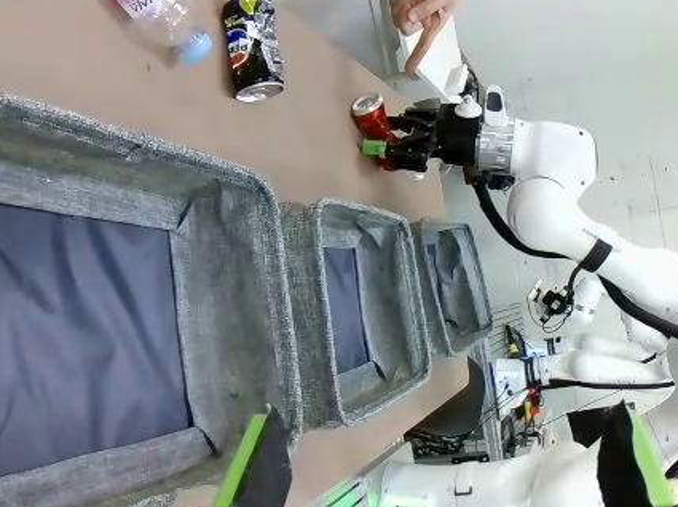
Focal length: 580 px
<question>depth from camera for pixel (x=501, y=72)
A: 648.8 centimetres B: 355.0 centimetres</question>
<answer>B</answer>
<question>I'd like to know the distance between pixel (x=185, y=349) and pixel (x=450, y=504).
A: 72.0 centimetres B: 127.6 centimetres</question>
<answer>A</answer>
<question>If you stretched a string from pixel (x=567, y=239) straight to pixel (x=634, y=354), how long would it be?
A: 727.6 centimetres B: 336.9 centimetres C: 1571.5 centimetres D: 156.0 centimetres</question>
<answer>D</answer>
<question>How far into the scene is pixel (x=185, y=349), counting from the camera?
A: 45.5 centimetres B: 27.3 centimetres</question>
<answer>A</answer>
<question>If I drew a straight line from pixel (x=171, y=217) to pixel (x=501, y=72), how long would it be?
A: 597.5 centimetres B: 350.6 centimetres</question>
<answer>B</answer>
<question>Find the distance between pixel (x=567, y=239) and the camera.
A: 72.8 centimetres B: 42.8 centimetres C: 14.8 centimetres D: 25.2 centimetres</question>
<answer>A</answer>
